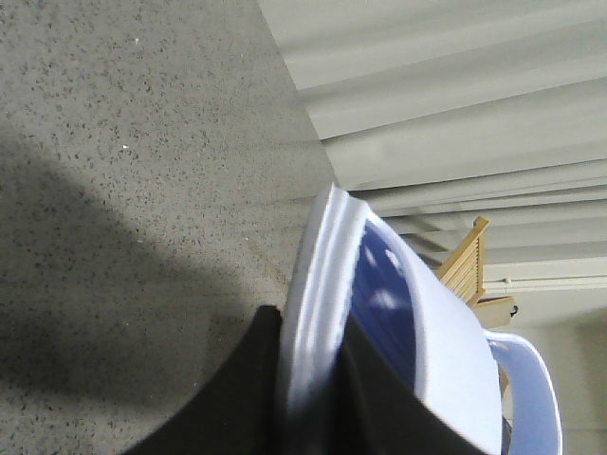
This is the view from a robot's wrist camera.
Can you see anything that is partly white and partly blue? Yes, there is a curved white and blue object in view.
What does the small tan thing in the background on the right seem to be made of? It seems to be made of wood.
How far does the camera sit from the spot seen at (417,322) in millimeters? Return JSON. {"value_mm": 129}
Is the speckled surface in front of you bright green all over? No, it's grey.
